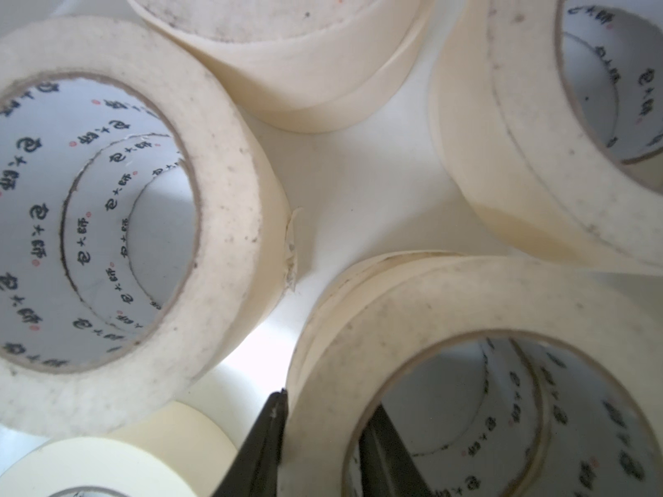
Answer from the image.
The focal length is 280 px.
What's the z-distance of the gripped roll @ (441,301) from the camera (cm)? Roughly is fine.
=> 7cm.
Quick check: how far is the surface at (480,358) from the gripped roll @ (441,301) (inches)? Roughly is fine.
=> 4in.
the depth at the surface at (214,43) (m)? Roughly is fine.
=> 0.08m.
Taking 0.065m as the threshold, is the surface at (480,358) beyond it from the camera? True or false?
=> True.
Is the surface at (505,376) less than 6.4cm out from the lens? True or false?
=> False.
